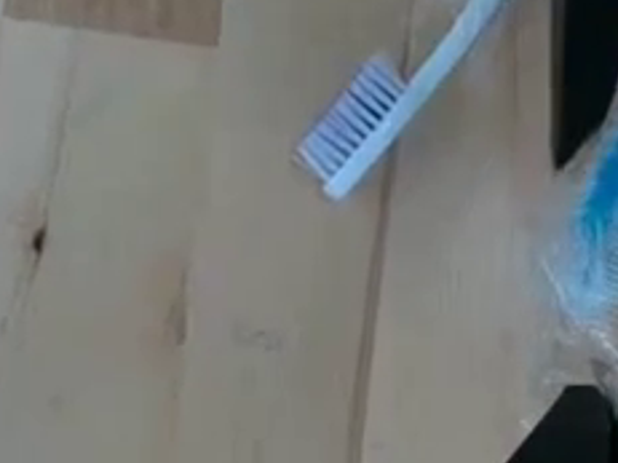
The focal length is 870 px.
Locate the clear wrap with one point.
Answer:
[600,357]

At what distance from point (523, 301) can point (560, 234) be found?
0.062 feet

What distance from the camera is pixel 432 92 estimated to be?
0.209 meters

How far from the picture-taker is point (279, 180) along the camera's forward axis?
0.694 ft

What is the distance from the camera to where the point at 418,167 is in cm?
20.9

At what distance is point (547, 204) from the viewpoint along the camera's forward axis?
0.206 m

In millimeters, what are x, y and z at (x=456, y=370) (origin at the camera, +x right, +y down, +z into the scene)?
(35, 34, 207)

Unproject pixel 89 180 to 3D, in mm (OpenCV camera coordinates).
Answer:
(-48, -11, 215)

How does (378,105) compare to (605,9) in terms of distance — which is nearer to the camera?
(605,9)

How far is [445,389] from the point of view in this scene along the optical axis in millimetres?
207

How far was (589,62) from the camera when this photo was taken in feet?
0.388

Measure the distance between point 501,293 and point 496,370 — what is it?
0.75 inches

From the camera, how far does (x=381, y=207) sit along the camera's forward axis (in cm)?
20.9

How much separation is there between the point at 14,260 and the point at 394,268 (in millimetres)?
85

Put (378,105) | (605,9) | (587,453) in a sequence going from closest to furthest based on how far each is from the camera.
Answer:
(587,453)
(605,9)
(378,105)

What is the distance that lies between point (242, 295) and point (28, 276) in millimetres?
47

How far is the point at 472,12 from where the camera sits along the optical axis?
0.681 ft

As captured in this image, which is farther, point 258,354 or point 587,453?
point 258,354
